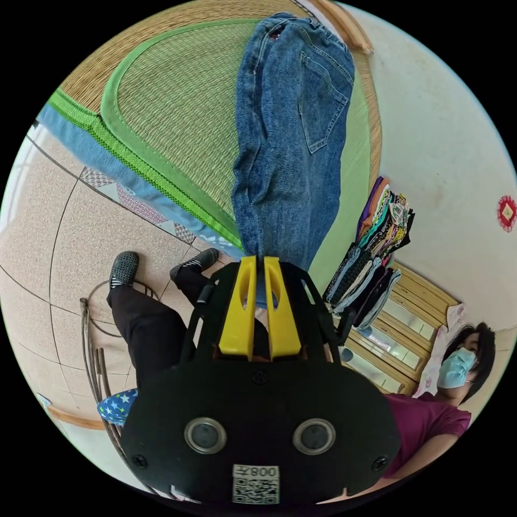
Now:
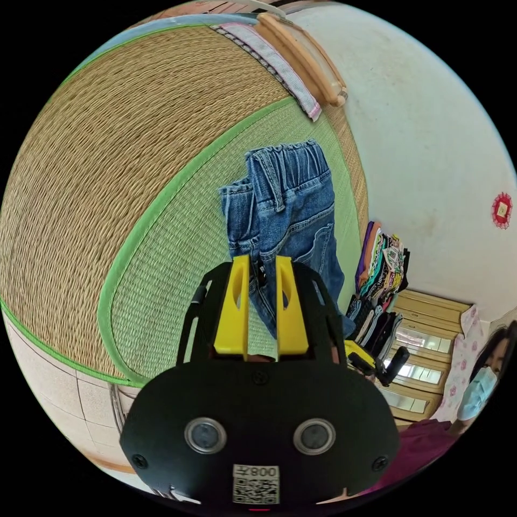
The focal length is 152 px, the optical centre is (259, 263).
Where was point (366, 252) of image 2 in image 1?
[372, 201]
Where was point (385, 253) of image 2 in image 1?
[391, 207]
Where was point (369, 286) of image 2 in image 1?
[370, 236]
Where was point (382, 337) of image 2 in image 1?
[378, 290]
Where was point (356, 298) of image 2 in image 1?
[355, 245]
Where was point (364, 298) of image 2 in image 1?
[363, 249]
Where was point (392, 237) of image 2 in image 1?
[399, 195]
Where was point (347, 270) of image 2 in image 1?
[354, 202]
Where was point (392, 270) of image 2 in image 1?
[396, 223]
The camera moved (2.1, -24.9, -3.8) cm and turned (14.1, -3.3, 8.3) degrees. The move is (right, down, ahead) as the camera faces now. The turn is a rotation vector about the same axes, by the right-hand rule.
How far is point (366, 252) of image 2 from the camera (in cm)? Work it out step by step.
Same point in image 1: (372, 201)
Lens distortion: too large to triangulate
Estimated depth: about 88.4 cm
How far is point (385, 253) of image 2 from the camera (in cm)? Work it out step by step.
Same point in image 1: (391, 207)
Lens distortion: too large to triangulate
Estimated depth: about 81.2 cm
